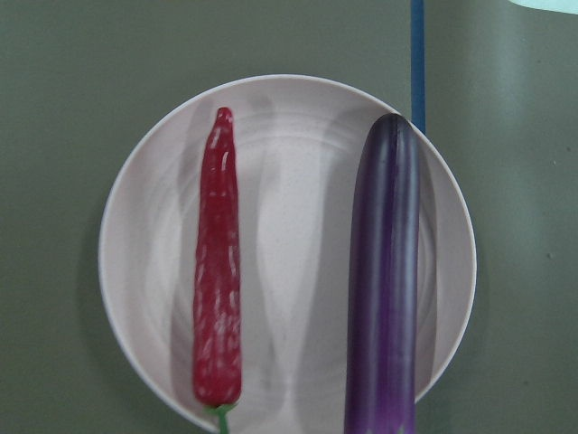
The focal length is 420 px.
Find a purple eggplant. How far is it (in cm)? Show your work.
Pixel: (372, 298)
Endpoints: (351, 273), (417, 274)
Size in the image = √((417 − 351)² + (274 − 273)²) = 66 px
Real size ≈ 3.9 cm
Distance = focal length × real size / size in the image = 420 × 3.9 / 66 = 24.8 cm
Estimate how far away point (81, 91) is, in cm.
27.8
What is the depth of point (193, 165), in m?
0.270
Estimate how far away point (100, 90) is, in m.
0.279
